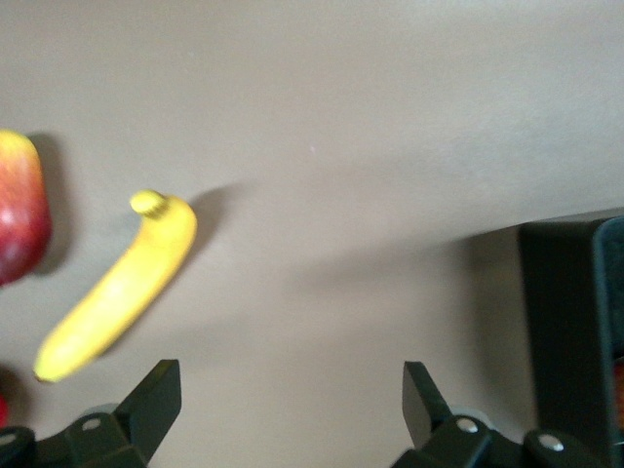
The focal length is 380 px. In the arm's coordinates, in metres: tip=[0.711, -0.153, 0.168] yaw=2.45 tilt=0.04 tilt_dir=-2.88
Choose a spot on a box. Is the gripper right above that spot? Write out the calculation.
Box: at (575, 322)
Where the gripper would land: (299, 297)
Gap right in the picture ≈ 0.202 m
Gap up in the picture ≈ -0.010 m
Picture right, in the arm's axes = (cos(yaw), sin(yaw)) = (cos(2.45), sin(2.45)) = (-0.770, 0.638)
Picture up, in the arm's axes = (-sin(yaw), cos(yaw)) = (-0.638, -0.770)
Move = gap right × picture right + gap up × picture up = 0.202 × (-0.770, 0.638) + (-0.010) × (-0.638, -0.770) = (-0.149, 0.137) m
New position = tip + move = (0.711, -0.153) + (-0.149, 0.137) = (0.562, -0.016) m
Length of the move = √((-0.149)² + 0.137²) = 0.202 m
Lined up (within 0.02 m)? 0.202 ≥ 0.02, so no
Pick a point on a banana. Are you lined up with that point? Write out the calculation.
Banana: at (121, 287)
Where the gripper would land: (299, 297)
Gap right in the picture ≈ -0.139 m
Gap up in the picture ≈ 0.020 m
Picture right, in the arm's axes = (cos(yaw), sin(yaw)) = (cos(2.45), sin(2.45)) = (-0.770, 0.638)
Picture up, in the arm's axes = (-sin(yaw), cos(yaw)) = (-0.638, -0.770)
Move = gap right × picture right + gap up × picture up = -0.139 × (-0.770, 0.638) + 0.020 × (-0.638, -0.770) = (0.094, -0.104) m
New position = tip + move = (0.711, -0.153) + (0.094, -0.104) = (0.805, -0.257) m
Length of the move = √(0.094² + (-0.104)²) = 0.140 m
Lined up (within 0.02 m)? 0.140 ≥ 0.02, so no
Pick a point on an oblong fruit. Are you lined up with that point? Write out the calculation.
Oblong fruit: at (19, 219)
Where the gripper would land: (299, 297)
Gap right in the picture ≈ -0.208 m
Gap up in the picture ≈ 0.074 m
Picture right, in the arm's axes = (cos(yaw), sin(yaw)) = (cos(2.45), sin(2.45)) = (-0.770, 0.638)
Picture up, in the arm's axes = (-sin(yaw), cos(yaw)) = (-0.638, -0.770)
Move = gap right × picture right + gap up × picture up = -0.208 × (-0.770, 0.638) + 0.074 × (-0.638, -0.770) = (0.113, -0.190) m
New position = tip + move = (0.711, -0.153) + (0.113, -0.190) = (0.824, -0.343) m
Length of the move = √(0.113² + (-0.190)²) = 0.221 m
Lined up (within 0.02 m)? 0.221 ≥ 0.02, so no
